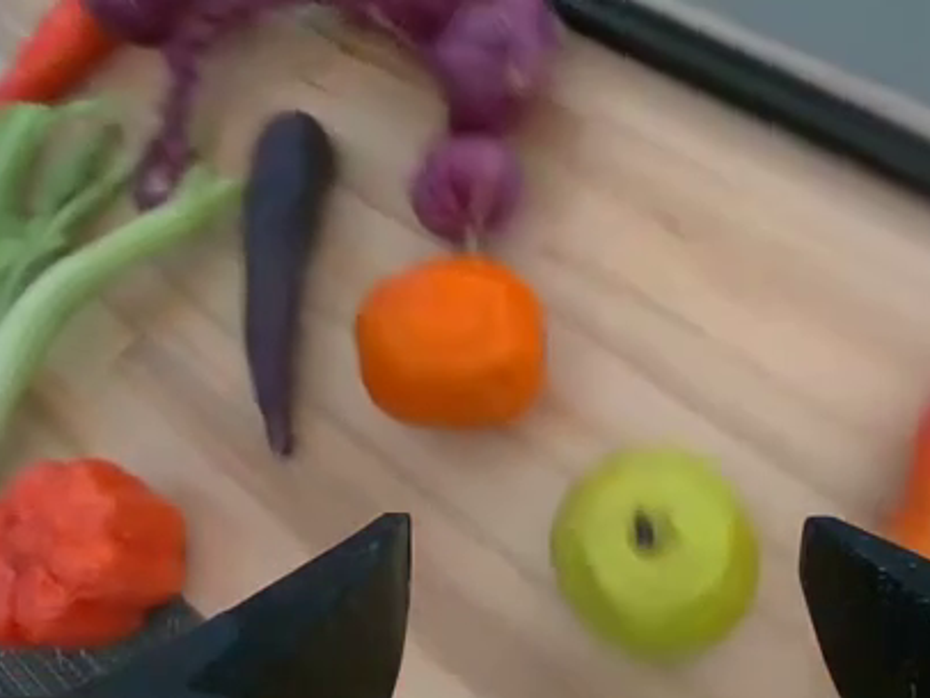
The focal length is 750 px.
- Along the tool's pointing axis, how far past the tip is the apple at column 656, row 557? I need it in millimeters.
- 107 millimeters
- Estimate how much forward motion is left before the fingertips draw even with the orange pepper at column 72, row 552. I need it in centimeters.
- 14.6 centimeters
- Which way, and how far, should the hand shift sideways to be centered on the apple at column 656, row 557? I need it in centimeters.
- Right by 2.4 centimeters
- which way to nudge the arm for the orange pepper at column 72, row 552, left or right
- Left
